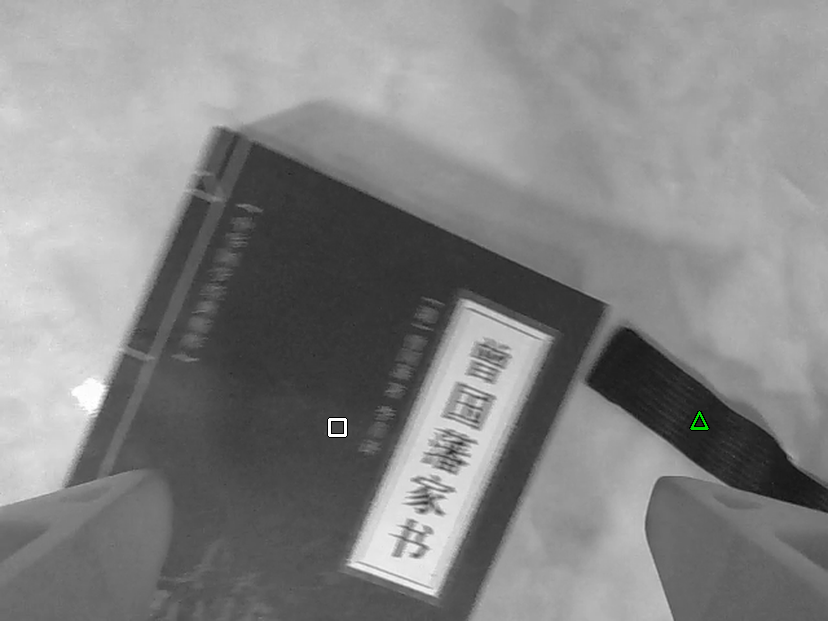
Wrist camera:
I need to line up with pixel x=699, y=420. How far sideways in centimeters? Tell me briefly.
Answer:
Seen from the wrist camera, pixel x=699, y=420 is offset from the fingertips by 10.8 centimetres right.
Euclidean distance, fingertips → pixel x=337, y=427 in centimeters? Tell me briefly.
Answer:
The Euclidean distance from the gripper fingertips to pixel x=337, y=427 is 6.5 centimetres.
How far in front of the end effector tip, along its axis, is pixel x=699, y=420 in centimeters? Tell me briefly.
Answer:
Measured along the approach axis, the fingertips are short of pixel x=699, y=420 by 8.3 centimetres.
